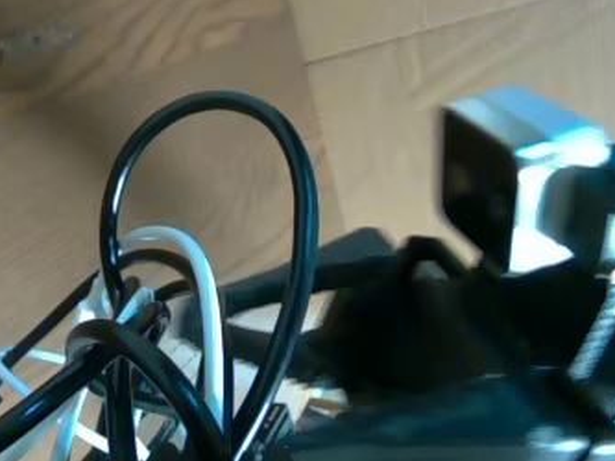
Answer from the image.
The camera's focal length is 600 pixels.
closer one? pixel (198, 78) / pixel (189, 443)
Reply in plain English.
Looks like pixel (189, 443).

I want to know how far pixel (207, 235) is from the camera. [centimeters] Reply in plain English.
Pixel (207, 235) sits about 60.2cm away.

What depth does the camera see pixel (542, 48) at (centimeters)? Reply in plain English.
Somewhere near 79.2cm.

How far is pixel (375, 325) located from pixel (542, 48) (centimeters)? Reply in plain English.
Straight line: 68.4cm.

Pixel (194, 456) nearer to the lens than pixel (375, 325)? True or false?
True.

What distance separates pixel (194, 229) from the camera (centimeters)? Reply in plain English.
About 58.1cm from the camera.

